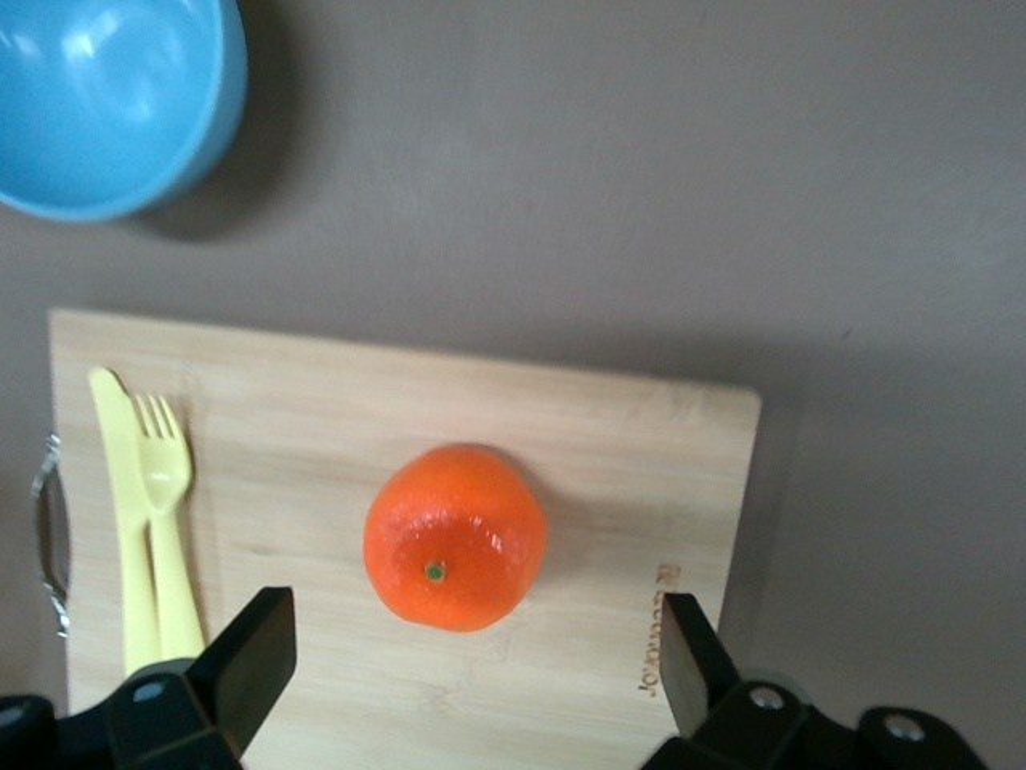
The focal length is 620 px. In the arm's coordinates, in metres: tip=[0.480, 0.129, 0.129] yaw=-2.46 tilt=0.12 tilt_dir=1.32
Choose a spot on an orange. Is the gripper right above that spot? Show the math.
Orange: at (454, 533)
Where the gripper would land: (511, 517)
Gap right in the picture ≈ -0.020 m
Gap up in the picture ≈ -0.003 m
Picture right, in the arm's axes = (cos(yaw), sin(yaw)) = (cos(-2.46), sin(-2.46)) = (-0.777, -0.630)
Picture up, in the arm's axes = (-sin(yaw), cos(yaw)) = (0.630, -0.777)
Move = gap right * picture right + gap up * picture up = -0.020 * (-0.777, -0.630) + (-0.003) * (0.630, -0.777) = (0.014, 0.015) m
New position = tip + move = (0.480, 0.129) + (0.014, 0.015) = (0.494, 0.144) m
Distance to move = sqrt(0.014^2 + 0.015^2) = 0.021 m
Lined up (within 0.02 m)? 0.021 >= 0.02, so no
